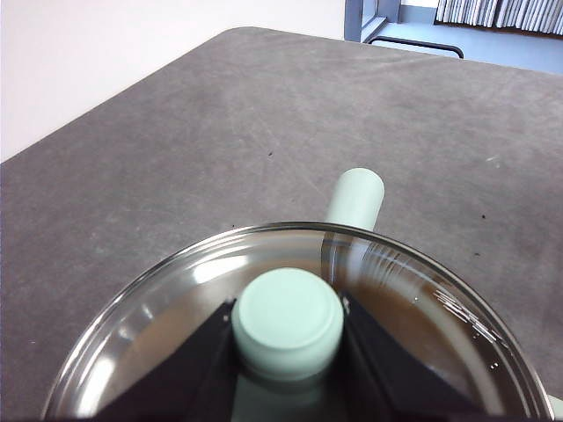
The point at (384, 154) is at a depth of 47.4 centimetres.
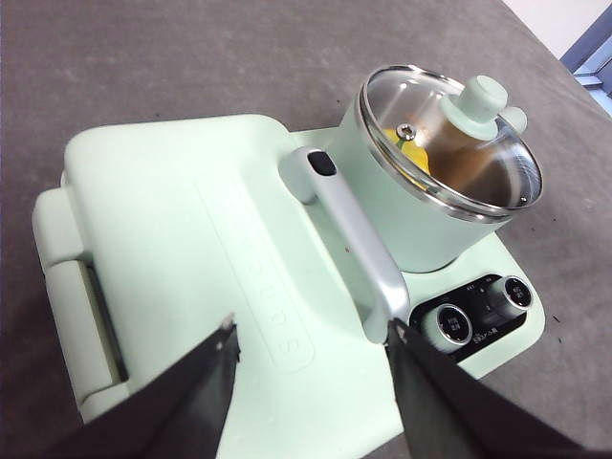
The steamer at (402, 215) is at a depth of 31.3 centimetres.
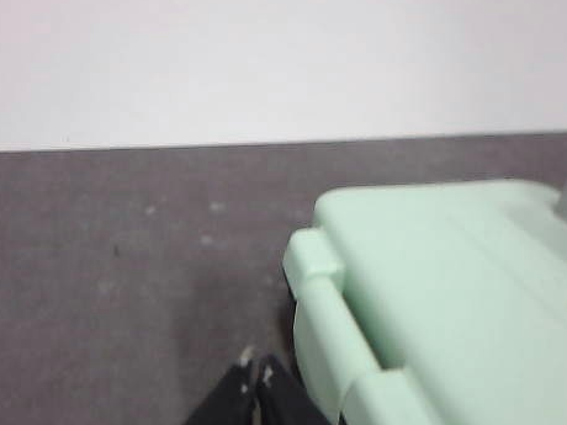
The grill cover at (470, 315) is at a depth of 23.8 centimetres.
